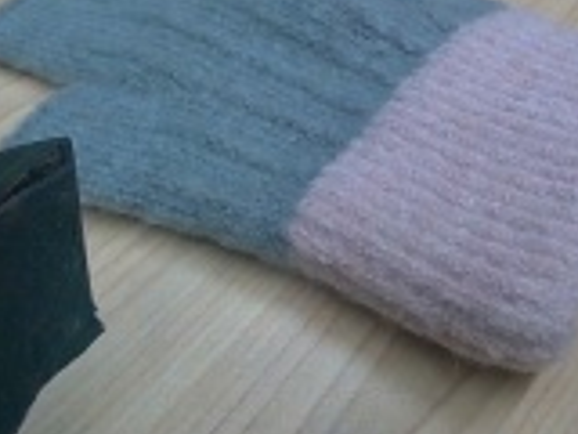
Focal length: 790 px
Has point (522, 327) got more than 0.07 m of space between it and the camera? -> yes
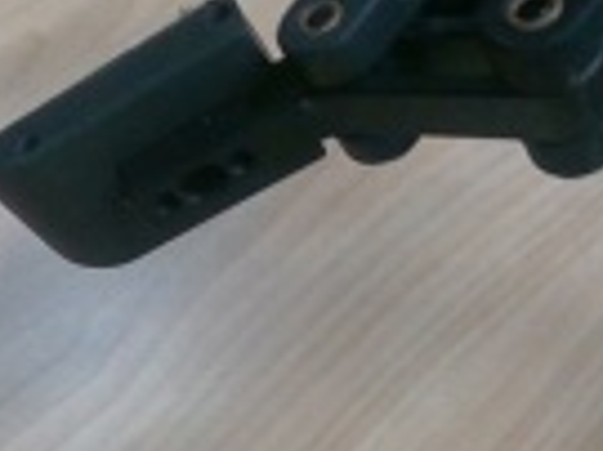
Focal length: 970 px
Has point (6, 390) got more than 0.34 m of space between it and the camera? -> no
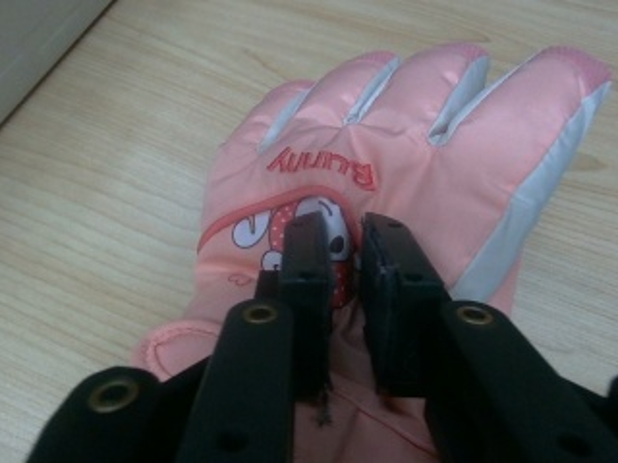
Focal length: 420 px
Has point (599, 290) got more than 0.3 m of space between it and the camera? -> no
